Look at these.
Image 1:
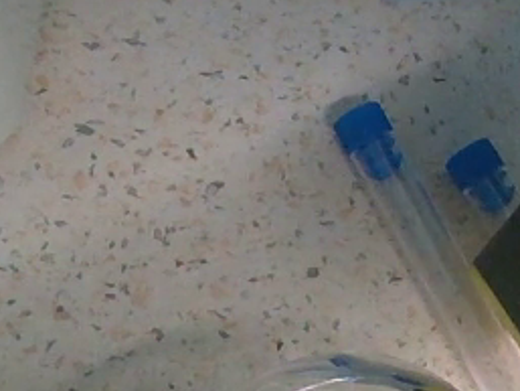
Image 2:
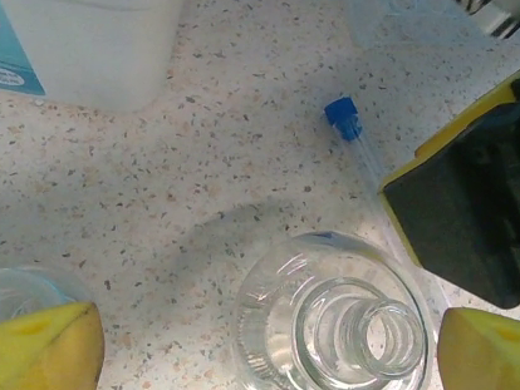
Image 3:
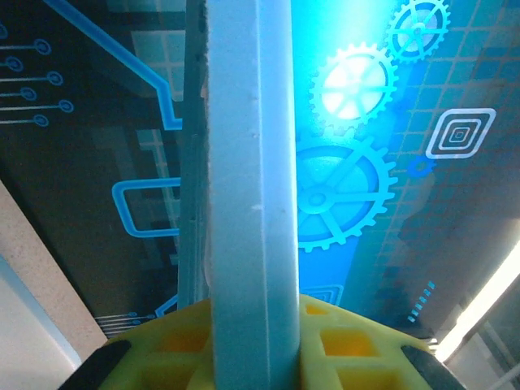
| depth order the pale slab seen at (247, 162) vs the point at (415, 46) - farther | The point at (415, 46). |
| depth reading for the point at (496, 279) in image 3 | 80.7 cm. |
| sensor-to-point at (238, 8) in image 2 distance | 26.6 cm. |
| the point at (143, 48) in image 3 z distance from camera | 38.0 cm. |
